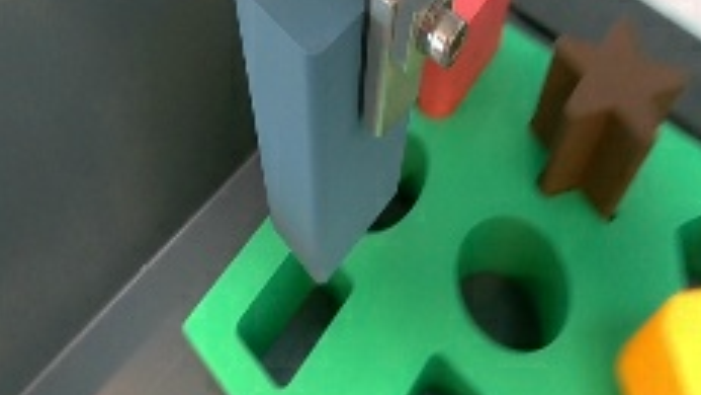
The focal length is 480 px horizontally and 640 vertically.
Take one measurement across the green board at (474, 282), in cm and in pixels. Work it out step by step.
Real size ≈ 21.2 cm
Edge pixels: (227, 275), (676, 288)
Size in the image = √((676 − 227)² + (288 − 275)²) = 449 px
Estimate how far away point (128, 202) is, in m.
0.285
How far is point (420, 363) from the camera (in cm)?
21.2
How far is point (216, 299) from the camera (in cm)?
23.6
